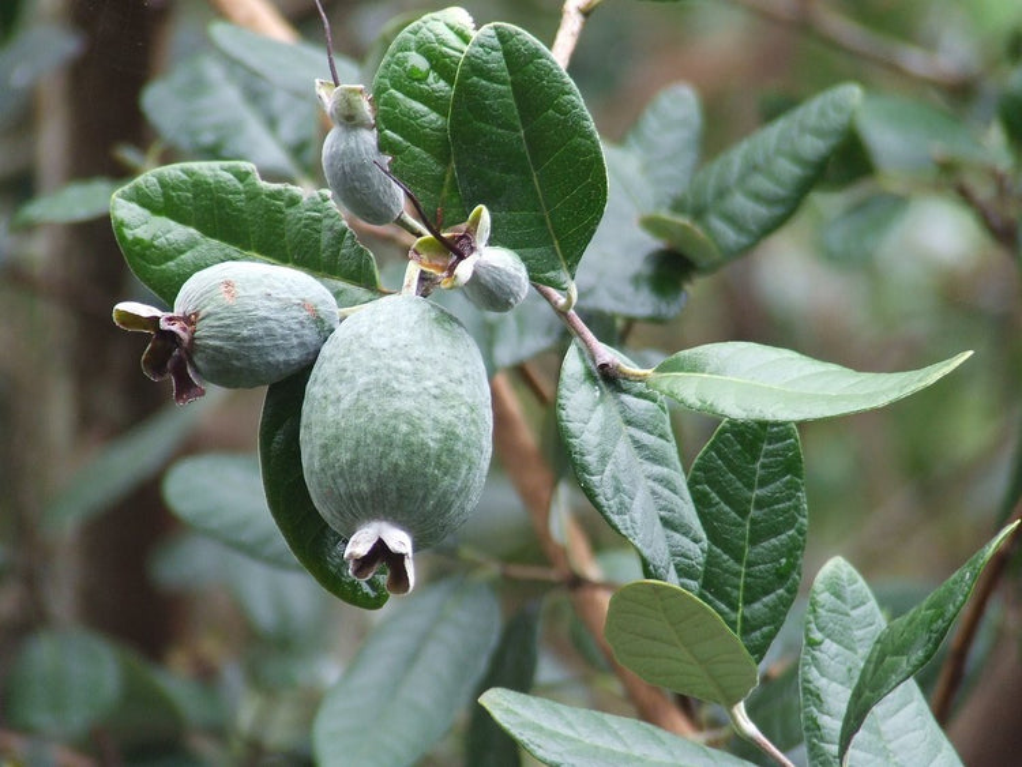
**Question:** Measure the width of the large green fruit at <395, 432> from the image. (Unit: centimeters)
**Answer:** Best guess: 3.2 centimeters.

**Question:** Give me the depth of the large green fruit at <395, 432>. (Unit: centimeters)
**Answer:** Looks like 28.7 centimeters.

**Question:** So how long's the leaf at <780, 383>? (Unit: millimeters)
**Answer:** around 57 millimeters

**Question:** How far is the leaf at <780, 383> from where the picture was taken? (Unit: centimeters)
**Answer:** Maybe 30.5 centimeters.

